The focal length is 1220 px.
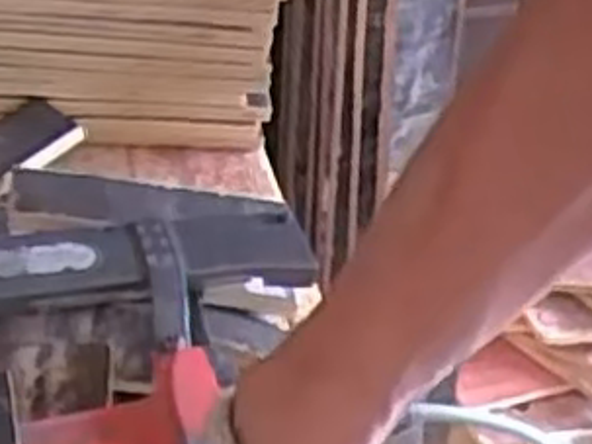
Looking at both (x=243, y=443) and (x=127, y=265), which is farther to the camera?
(x=127, y=265)

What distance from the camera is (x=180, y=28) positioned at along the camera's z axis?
80.8cm

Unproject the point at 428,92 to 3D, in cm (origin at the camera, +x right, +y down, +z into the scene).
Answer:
(11.4, -11.1, 105.0)

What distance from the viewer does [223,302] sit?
2.559ft

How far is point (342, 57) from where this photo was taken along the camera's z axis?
1053 millimetres

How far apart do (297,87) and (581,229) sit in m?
0.76

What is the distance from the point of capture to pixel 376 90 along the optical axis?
103.2 centimetres

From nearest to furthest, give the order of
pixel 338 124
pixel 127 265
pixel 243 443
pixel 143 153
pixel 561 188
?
pixel 561 188
pixel 243 443
pixel 127 265
pixel 143 153
pixel 338 124

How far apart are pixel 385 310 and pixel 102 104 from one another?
0.48 metres

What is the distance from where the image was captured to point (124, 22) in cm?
79.7

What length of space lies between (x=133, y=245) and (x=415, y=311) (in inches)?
12.68

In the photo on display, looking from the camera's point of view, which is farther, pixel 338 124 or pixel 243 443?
pixel 338 124

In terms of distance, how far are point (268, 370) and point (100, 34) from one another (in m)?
0.43

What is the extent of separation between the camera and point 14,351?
2.086 ft

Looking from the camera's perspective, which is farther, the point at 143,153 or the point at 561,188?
the point at 143,153

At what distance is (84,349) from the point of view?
0.64 m

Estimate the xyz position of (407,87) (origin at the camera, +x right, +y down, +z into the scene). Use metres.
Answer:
(0.094, -0.114, 1.035)

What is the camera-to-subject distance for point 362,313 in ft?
1.31

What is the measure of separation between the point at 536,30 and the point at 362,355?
116mm

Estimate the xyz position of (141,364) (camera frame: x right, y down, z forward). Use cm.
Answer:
(-8.4, 7.8, 66.9)

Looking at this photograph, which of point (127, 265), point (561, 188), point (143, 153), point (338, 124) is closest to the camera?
point (561, 188)

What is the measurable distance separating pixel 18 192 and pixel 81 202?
0.04 m

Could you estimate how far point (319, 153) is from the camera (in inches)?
43.93
